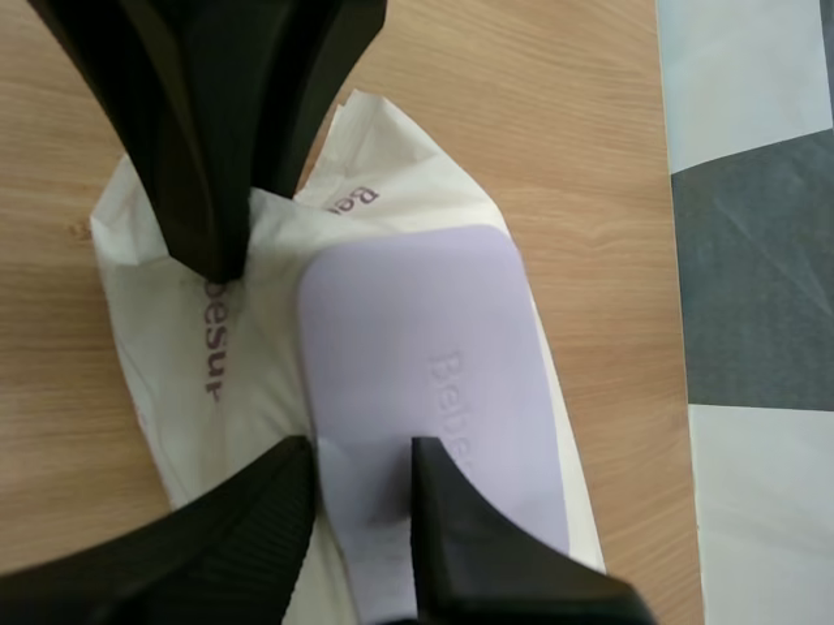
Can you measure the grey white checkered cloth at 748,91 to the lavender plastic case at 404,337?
308 mm
